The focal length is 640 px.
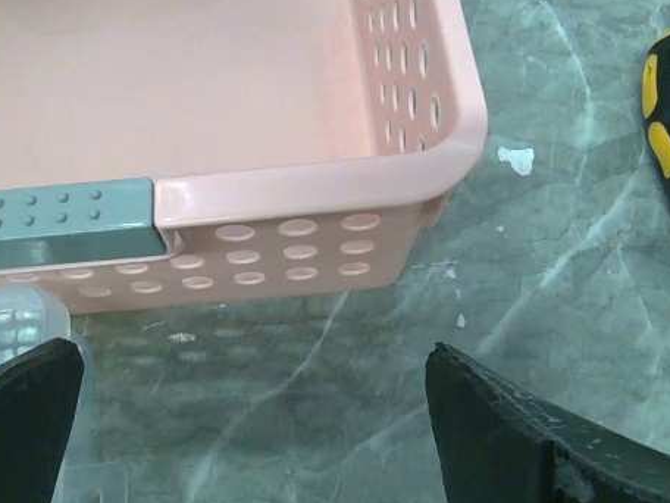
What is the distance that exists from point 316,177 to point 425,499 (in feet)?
0.33

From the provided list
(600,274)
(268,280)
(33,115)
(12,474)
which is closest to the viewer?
(12,474)

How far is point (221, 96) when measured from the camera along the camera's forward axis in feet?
0.75

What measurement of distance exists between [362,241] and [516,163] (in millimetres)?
84

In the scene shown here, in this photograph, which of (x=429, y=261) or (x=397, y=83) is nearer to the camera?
(x=397, y=83)

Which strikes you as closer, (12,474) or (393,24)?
(12,474)

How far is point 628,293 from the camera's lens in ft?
0.66

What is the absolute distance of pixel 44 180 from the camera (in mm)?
215

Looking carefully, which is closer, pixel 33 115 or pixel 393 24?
pixel 393 24

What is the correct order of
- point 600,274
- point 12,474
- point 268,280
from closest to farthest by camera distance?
1. point 12,474
2. point 268,280
3. point 600,274

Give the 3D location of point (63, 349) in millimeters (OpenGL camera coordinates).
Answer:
(-60, -22, -134)

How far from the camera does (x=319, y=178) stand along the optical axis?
12.0cm

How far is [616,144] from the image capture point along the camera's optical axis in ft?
0.73

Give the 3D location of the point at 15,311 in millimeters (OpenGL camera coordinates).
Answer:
(-80, -15, -151)

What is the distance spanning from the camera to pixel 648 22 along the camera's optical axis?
0.25m

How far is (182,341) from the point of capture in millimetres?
192

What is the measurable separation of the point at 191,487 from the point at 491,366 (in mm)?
93

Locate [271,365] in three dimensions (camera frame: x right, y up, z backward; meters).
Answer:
(-0.020, -0.034, -0.189)

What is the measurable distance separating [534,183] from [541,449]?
144 mm

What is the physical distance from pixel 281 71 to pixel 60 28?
91mm

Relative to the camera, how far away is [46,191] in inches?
4.60

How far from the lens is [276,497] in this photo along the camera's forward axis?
0.17 m

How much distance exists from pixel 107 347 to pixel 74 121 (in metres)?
0.09
